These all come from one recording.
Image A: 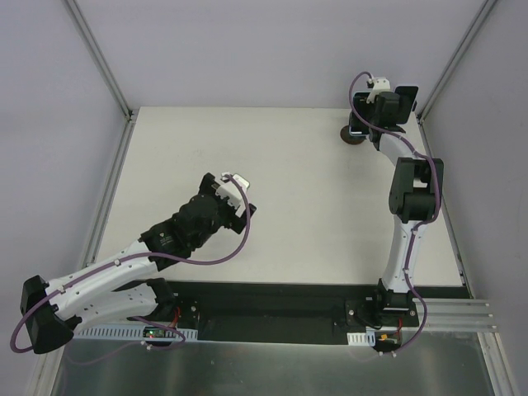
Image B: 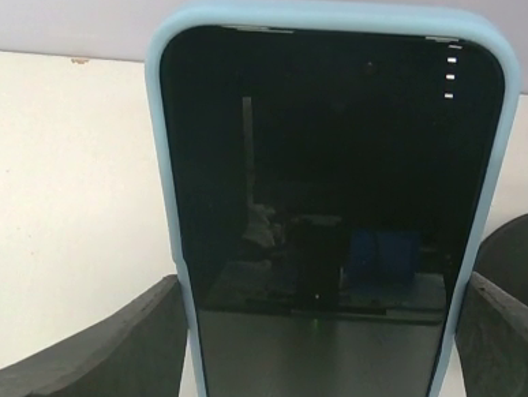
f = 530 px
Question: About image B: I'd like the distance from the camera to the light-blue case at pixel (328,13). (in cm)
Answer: roughly 9.8 centimeters

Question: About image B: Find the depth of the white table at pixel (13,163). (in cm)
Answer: roughly 29.7 centimeters

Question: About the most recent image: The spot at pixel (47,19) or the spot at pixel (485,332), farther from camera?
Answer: the spot at pixel (47,19)

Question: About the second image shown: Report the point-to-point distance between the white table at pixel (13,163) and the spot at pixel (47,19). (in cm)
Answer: roughly 7.6 centimeters

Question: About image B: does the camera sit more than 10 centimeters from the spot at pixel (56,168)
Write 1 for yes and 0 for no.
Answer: 1

